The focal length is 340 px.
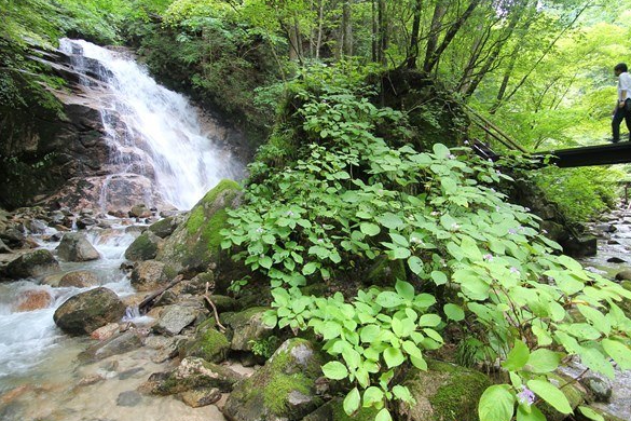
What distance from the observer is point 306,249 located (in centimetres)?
353

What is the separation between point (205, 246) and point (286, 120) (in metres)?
2.34

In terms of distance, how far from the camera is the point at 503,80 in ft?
29.2

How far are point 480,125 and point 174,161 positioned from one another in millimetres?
11096

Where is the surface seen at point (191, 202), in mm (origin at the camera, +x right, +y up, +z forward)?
(-4558, 302, 12838)

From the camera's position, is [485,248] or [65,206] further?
[65,206]

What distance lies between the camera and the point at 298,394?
7.91ft

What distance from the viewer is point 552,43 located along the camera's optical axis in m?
7.07

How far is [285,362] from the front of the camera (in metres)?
2.62

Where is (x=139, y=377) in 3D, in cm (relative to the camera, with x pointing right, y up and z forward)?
(-163, -155, 325)

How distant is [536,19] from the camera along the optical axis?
585 cm

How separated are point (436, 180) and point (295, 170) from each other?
1881 mm

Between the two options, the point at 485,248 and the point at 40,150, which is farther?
the point at 40,150

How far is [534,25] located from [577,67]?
459 centimetres

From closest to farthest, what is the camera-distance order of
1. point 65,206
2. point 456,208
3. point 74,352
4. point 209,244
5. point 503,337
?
point 503,337 → point 456,208 → point 74,352 → point 209,244 → point 65,206

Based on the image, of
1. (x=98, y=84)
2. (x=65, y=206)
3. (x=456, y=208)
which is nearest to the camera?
(x=456, y=208)

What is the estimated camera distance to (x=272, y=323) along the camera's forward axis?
256cm

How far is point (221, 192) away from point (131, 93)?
445 inches

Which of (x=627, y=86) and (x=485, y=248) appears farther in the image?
(x=627, y=86)

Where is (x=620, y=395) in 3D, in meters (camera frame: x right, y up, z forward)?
(2.63, -1.59, 2.86)

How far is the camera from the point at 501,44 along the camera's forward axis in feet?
20.0

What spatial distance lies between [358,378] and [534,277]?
141cm

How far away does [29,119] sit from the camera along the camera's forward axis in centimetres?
1126
